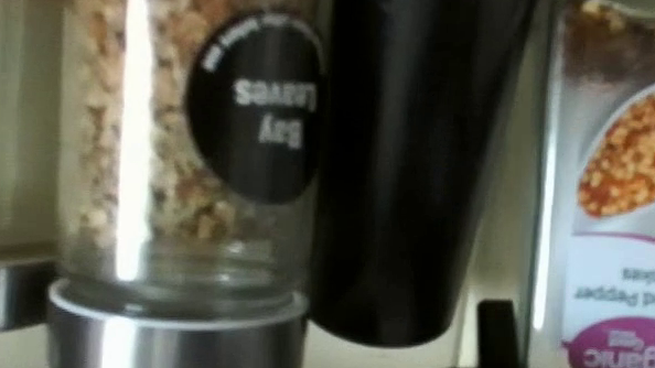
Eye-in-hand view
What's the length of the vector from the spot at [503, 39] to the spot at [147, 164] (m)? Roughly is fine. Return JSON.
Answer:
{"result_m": 0.07}
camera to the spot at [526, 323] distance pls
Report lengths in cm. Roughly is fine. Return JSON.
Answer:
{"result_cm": 15}
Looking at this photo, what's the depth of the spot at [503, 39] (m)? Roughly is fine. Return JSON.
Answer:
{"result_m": 0.15}
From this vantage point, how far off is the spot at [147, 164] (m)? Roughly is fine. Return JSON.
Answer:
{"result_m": 0.13}
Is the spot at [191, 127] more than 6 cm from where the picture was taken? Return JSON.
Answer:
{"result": true}
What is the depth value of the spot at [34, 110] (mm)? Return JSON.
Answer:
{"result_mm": 155}
